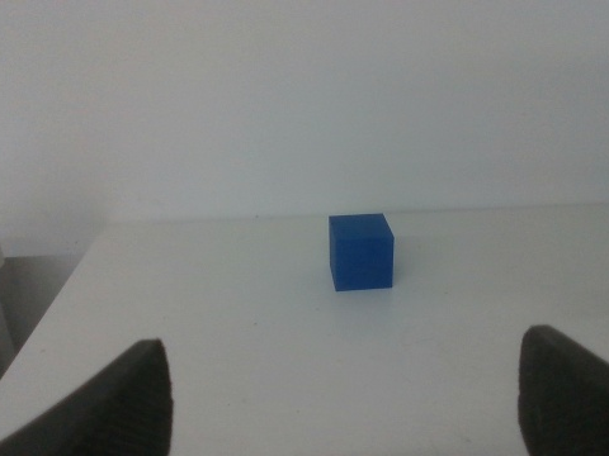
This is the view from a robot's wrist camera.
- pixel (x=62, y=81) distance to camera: 60 centimeters
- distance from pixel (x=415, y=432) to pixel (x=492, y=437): 5 centimeters
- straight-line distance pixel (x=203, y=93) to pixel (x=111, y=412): 55 centimeters
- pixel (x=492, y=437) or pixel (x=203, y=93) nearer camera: Pixel (x=492, y=437)
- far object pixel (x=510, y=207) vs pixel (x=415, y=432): Pixel (x=510, y=207)
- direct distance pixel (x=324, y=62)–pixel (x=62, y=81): 27 centimeters
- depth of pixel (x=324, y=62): 59 centimeters
